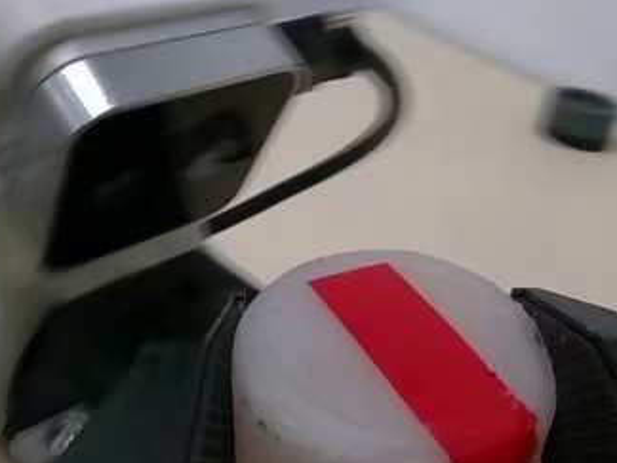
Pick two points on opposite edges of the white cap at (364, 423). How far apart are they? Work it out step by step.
True span ~ 3.3 cm
Endpoints: (237, 423), (549, 423)
Span in pixels = 549 - 237 = 312 px
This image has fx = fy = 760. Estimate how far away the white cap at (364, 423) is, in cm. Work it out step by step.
Depth = focal length * true span / span in pixels = 760 * 3.3 / 312 = 8.0 cm
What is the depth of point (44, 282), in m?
0.14
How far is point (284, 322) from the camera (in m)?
0.09
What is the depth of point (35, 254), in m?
0.13
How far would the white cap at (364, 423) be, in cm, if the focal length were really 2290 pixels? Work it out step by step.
Depth = focal length * true span / span in pixels = 2290 * 3.3 / 312 = 24.2 cm
